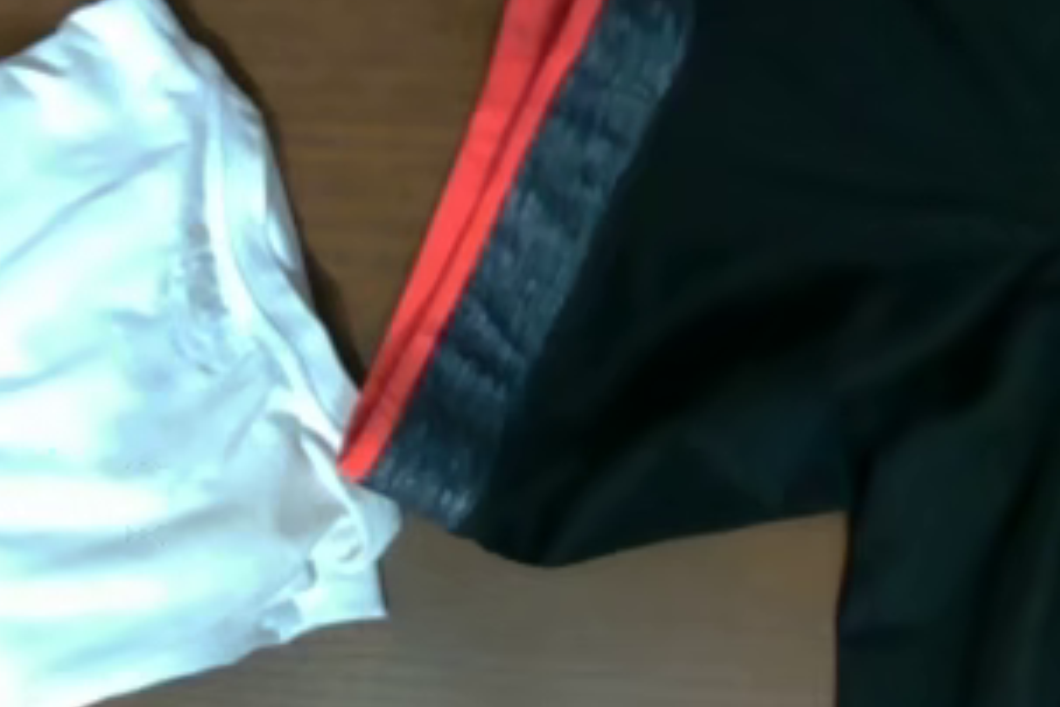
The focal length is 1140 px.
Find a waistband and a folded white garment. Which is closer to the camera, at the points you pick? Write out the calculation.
Waistband: pixel (533, 197), depth ~ 42.6 cm
Folded white garment: pixel (26, 372), depth ~ 37.2 cm
Depths: 37.2 < 42.6
Answer: folded white garment
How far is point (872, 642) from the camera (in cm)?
41.4
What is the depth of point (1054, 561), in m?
0.404
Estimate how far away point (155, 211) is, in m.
0.396
